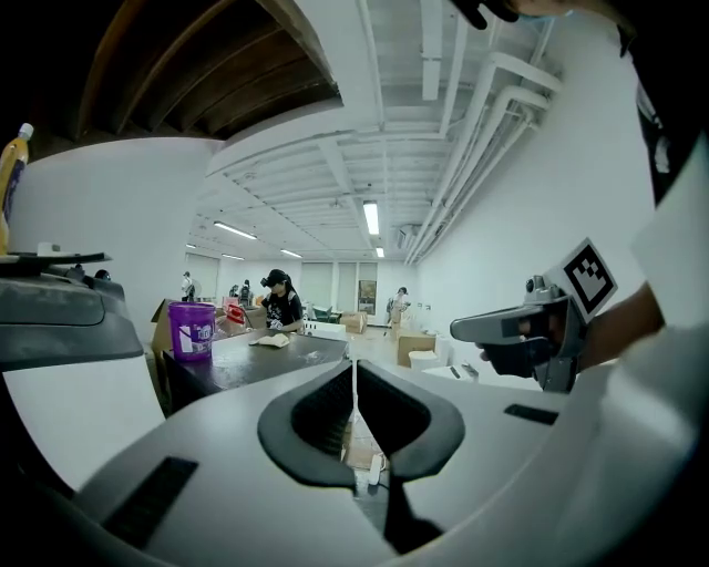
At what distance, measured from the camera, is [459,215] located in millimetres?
2313

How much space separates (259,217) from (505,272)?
420.0 cm

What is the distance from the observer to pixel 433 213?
213.1cm

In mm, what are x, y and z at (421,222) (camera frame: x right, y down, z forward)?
(1454, -1278, 3302)

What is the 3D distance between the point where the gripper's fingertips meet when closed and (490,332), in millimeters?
136

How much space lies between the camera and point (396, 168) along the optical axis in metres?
1.821

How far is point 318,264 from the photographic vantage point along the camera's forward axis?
16.875ft

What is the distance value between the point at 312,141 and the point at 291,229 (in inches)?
120.54

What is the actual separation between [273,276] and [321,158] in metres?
1.468

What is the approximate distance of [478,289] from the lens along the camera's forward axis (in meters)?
1.763

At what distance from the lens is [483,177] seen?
1.220 metres

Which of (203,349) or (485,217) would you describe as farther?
(485,217)

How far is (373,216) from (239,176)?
2062 millimetres

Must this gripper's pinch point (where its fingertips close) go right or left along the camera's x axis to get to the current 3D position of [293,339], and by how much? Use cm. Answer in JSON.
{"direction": "left", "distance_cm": 30.4}

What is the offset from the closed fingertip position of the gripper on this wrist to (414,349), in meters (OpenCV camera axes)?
(1.093, 1.152, 2.658)

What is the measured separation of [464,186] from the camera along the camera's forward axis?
162.6 centimetres

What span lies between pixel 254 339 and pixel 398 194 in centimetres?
263.6

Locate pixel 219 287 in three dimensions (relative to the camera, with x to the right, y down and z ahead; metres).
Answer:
(-4.114, 0.168, 4.381)

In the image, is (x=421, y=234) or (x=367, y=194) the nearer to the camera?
(x=367, y=194)

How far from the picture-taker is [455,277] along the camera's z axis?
247.9 cm

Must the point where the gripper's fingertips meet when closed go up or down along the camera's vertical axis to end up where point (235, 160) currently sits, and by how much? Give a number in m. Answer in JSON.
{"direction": "up", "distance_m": 1.321}

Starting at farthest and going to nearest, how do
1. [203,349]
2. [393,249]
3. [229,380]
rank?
[393,249]
[203,349]
[229,380]

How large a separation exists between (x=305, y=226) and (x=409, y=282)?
3321 millimetres

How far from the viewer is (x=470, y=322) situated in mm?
156

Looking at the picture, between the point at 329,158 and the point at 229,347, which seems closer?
the point at 229,347

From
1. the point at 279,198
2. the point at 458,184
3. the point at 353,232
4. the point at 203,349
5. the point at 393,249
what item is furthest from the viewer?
the point at 393,249

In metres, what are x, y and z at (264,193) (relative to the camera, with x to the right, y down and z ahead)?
(-1.461, -1.464, 2.380)
